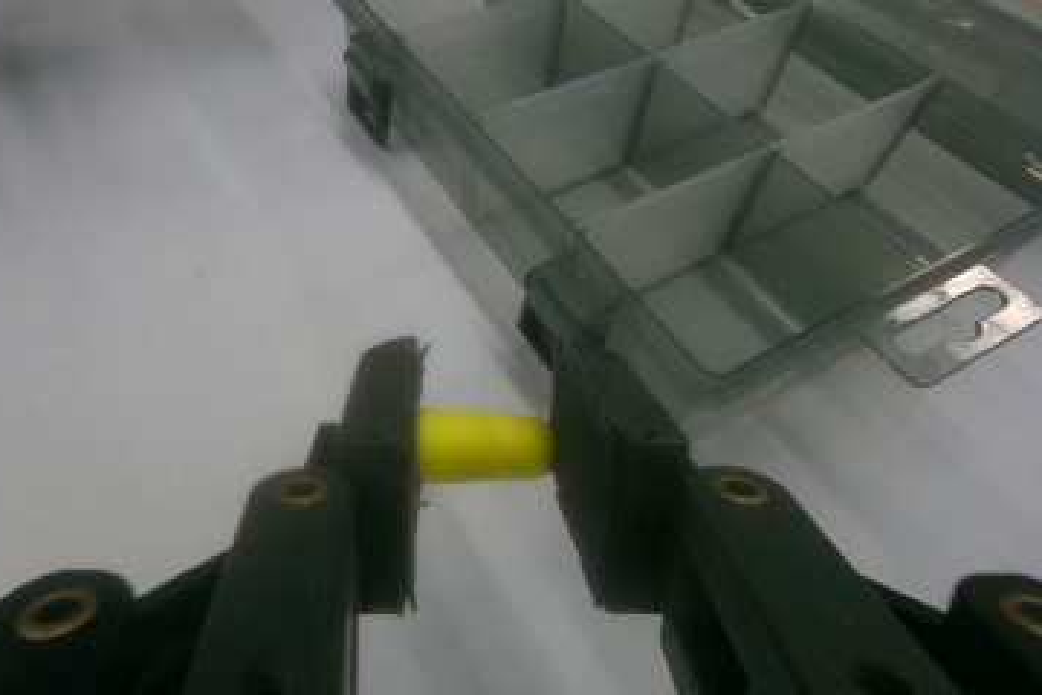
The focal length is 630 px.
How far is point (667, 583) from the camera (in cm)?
7.5
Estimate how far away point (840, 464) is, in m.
0.160
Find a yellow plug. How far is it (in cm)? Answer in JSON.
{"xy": [484, 444], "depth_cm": 9.5}
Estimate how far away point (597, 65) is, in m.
0.212
